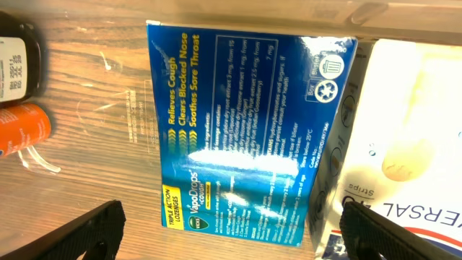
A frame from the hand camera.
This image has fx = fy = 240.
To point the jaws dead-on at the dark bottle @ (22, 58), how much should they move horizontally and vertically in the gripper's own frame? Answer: Left: 11.9 centimeters, then up: 5.3 centimeters.
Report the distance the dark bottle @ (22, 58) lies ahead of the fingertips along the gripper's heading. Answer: 6.5 centimeters.
